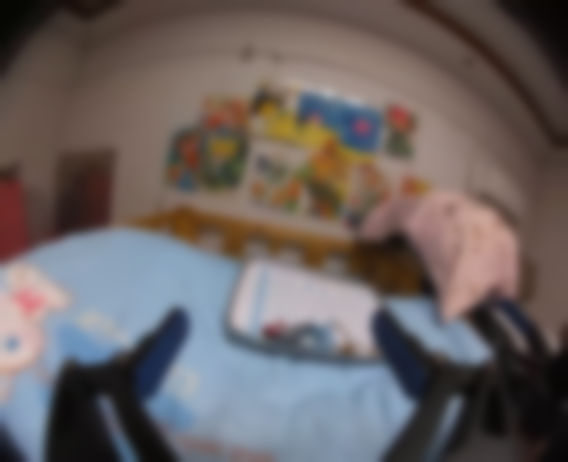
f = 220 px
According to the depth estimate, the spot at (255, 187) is 1.161 meters from the camera.
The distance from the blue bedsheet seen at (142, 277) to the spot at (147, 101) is 1.405 meters.
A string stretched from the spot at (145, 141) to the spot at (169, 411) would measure 1.458 meters.
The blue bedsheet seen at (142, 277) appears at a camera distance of 0.313 meters.
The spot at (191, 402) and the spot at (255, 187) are 1.090 meters apart.
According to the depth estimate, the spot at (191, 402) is 0.200 meters from the camera.
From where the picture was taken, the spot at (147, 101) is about 1.008 meters away.
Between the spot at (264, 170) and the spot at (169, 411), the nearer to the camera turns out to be the spot at (169, 411).
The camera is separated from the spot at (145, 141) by 1.083 meters.
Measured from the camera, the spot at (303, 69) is 0.975 meters away.
